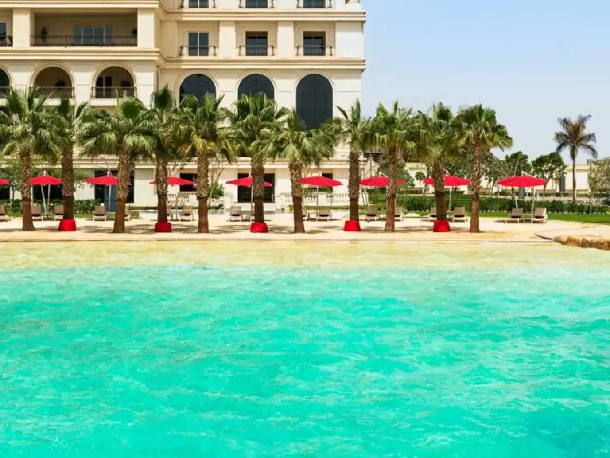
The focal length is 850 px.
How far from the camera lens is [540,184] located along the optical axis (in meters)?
43.4

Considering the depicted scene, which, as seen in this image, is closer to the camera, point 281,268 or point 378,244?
point 281,268

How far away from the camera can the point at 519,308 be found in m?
19.0

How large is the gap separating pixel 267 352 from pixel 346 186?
4019 centimetres

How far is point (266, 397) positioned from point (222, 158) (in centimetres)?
3640

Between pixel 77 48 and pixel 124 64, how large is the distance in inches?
117

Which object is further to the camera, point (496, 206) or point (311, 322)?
point (496, 206)

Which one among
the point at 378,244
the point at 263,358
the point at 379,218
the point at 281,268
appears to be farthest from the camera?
the point at 379,218

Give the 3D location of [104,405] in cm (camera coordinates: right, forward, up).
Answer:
(-264, 1128, -231)

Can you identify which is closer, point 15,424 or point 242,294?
point 15,424

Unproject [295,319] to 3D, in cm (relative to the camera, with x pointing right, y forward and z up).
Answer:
(-21, 1740, -180)

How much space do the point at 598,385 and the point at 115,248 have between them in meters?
20.7

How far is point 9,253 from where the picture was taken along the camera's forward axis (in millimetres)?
28148

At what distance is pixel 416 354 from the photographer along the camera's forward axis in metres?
14.6

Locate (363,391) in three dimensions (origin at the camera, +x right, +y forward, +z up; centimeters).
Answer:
(80, 1234, -227)

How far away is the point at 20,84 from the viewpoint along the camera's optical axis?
5089 centimetres

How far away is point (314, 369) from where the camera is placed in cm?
1355

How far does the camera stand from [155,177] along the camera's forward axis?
4705cm

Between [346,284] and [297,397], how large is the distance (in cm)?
1016

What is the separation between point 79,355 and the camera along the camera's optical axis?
547 inches

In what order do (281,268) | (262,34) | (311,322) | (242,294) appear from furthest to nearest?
(262,34)
(281,268)
(242,294)
(311,322)

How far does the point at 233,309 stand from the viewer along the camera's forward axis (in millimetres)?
18335

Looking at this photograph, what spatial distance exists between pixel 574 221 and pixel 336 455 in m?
42.1
